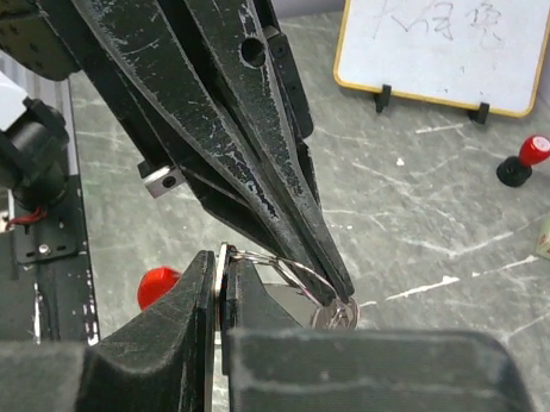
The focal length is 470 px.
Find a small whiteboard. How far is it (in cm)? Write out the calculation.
Location: (445, 29)
Endpoints: (345, 11), (544, 46)
Span in the image = √((544 - 345)² + (46 - 11)²) = 202 px
Actual span ≈ 29.8 cm
Distance from the camera = focal length × actual span / span in the image = 470 × 29.8 / 202 = 69.3 cm
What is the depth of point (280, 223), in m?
0.148
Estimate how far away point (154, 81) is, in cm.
14.3
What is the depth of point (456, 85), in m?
0.688
